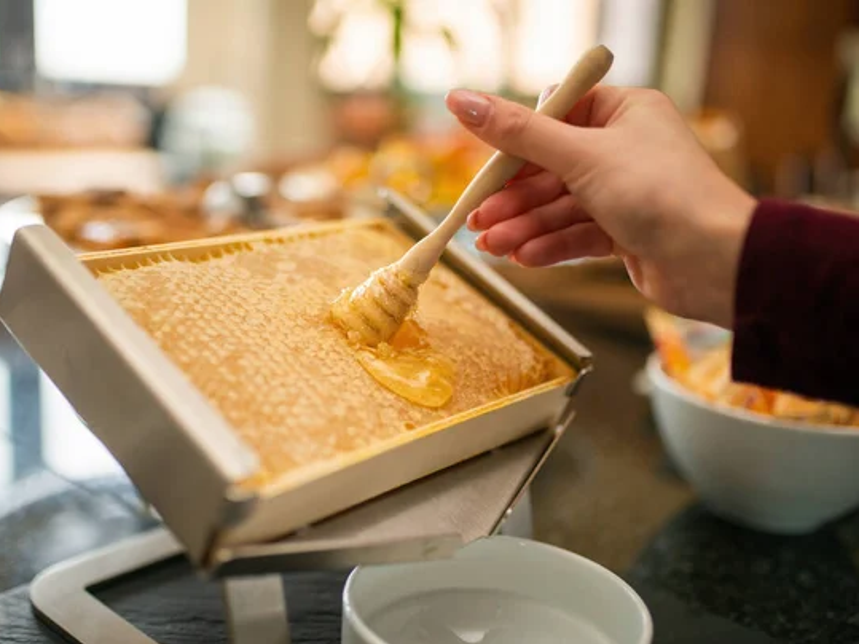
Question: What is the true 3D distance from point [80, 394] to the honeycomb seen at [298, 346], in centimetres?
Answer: Looks like 9.1 centimetres.

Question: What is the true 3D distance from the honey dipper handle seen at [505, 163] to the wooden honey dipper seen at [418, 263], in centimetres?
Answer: Looks like 6.0 centimetres.

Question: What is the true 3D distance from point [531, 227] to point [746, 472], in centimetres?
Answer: Looks like 18.7 centimetres.

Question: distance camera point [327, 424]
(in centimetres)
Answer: That's 51.6 centimetres.

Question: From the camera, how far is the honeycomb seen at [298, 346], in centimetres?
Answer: Around 55.0 centimetres.

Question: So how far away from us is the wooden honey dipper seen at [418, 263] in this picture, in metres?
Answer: Depth: 0.586 metres.

